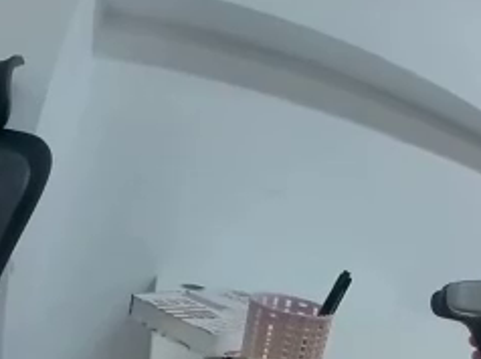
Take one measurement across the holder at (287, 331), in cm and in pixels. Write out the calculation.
True span ≈ 7.5 cm
Edge pixels: (247, 322), (327, 337)
Span in the image = sqrt((327 - 247)^2 + (337 - 322)^2) = 81 px
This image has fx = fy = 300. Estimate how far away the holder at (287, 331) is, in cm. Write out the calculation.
Distance from the camera = focal length * true span / span in the image = 300 * 7.5 / 81 = 27.8 cm
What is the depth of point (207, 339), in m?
0.357
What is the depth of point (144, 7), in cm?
75.7
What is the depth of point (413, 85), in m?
0.886
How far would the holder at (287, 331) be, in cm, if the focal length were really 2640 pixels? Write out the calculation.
Distance from the camera = focal length * true span / span in the image = 2640 * 7.5 / 81 = 244.4 cm
